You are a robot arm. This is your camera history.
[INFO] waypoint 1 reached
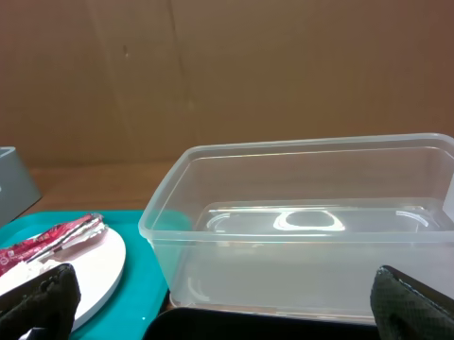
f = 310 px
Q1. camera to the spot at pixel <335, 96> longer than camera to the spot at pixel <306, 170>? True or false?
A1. true

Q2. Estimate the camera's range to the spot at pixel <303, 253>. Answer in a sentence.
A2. I'd say 23.6 cm.

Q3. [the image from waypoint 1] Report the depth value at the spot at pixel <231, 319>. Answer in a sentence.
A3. That's 24.4 cm.

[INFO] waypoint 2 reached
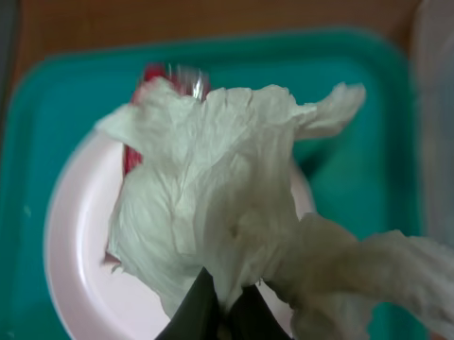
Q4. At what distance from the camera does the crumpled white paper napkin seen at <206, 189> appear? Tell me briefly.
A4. 11.6 cm or so.

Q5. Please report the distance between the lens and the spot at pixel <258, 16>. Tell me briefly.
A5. Somewhere near 22.7 cm.

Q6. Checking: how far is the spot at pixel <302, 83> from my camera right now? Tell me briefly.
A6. 20.8 cm from the camera.

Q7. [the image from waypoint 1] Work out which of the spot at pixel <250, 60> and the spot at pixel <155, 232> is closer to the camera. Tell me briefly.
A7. The spot at pixel <155, 232>.

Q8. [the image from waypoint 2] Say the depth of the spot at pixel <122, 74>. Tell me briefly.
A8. Looks like 24.5 cm.

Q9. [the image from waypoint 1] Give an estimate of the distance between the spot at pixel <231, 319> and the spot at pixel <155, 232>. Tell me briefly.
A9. Around 9.3 cm, point to point.

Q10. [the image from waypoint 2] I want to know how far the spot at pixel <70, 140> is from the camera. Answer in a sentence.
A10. It's about 24.9 cm away.

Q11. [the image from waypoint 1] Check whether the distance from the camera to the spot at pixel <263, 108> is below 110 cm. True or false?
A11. true

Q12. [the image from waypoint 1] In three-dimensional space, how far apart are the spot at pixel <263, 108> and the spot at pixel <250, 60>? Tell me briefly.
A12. About 9.1 cm.

